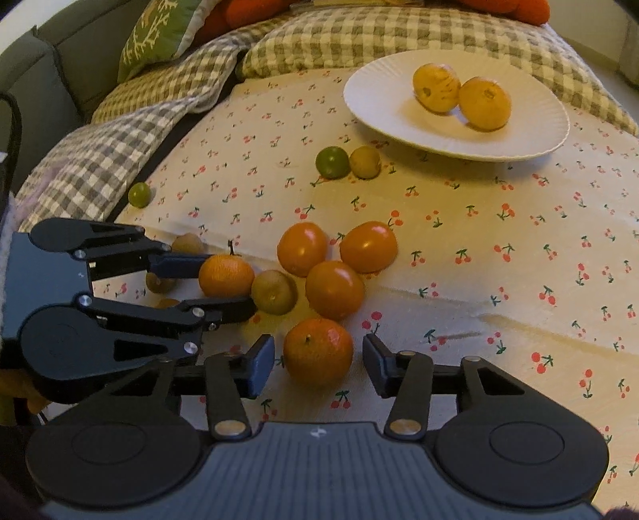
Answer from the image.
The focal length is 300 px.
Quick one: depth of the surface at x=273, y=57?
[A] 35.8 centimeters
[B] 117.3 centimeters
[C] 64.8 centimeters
[A] 35.8 centimeters
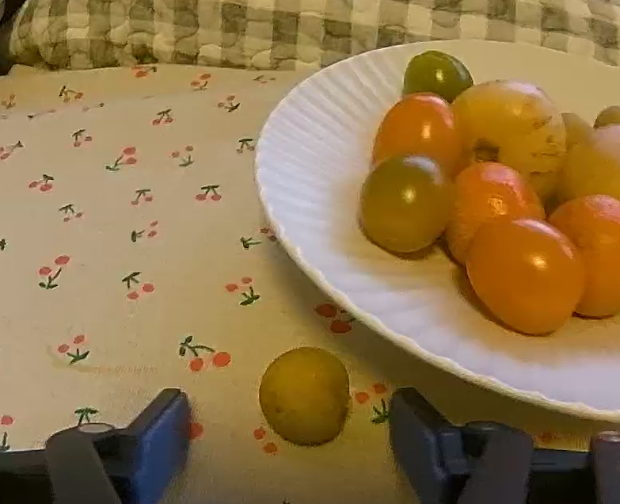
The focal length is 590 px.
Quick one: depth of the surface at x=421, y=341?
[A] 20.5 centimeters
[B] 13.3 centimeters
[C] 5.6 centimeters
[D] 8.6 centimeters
[B] 13.3 centimeters
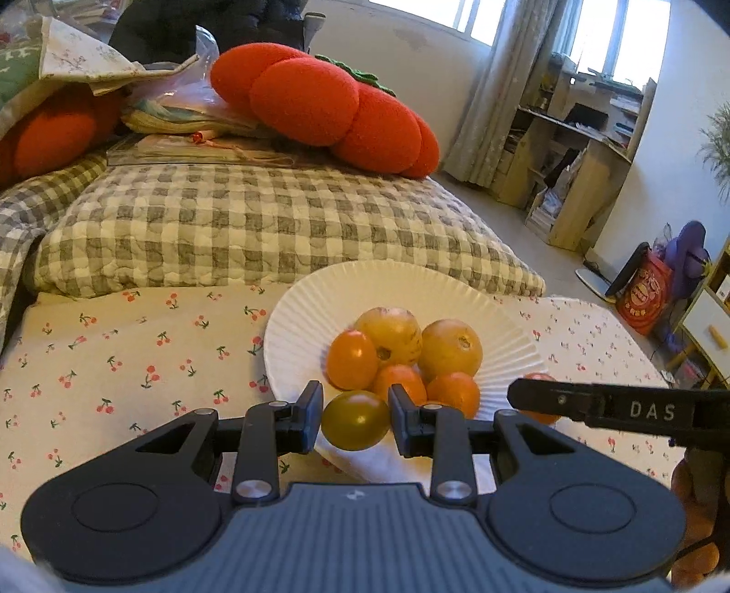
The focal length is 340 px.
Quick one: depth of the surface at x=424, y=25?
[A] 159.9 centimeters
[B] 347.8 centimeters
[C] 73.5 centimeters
[A] 159.9 centimeters
